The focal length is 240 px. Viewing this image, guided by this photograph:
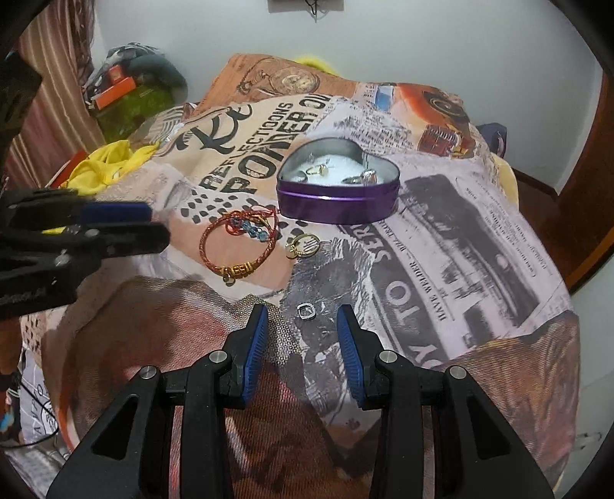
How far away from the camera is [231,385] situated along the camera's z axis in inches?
2.58

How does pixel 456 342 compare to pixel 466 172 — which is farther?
pixel 466 172

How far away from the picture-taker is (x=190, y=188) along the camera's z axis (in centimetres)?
22.6

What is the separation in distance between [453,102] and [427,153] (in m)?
0.457

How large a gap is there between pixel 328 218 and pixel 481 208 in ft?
0.521

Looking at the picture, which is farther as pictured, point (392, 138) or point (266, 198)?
point (392, 138)

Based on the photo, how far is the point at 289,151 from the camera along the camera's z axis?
0.842 ft

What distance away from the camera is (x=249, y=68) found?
0.512 metres

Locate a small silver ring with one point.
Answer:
[306,310]

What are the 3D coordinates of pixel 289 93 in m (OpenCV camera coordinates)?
(-0.024, -0.391, 0.485)

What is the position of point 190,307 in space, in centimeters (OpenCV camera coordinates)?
(-7.1, 3.5, 14.0)

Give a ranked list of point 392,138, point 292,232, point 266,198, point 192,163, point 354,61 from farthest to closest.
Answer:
point 354,61
point 392,138
point 192,163
point 266,198
point 292,232

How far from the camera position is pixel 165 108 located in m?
1.289

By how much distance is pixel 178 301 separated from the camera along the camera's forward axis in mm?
140

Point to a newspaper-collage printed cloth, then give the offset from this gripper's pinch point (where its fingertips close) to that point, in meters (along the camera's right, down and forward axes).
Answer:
(480, 238), offset (0.153, -0.049, 0.029)

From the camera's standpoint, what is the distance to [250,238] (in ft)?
0.594

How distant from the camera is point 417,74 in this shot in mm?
933

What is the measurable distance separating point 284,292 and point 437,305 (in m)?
0.097

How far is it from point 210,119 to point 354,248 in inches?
12.16
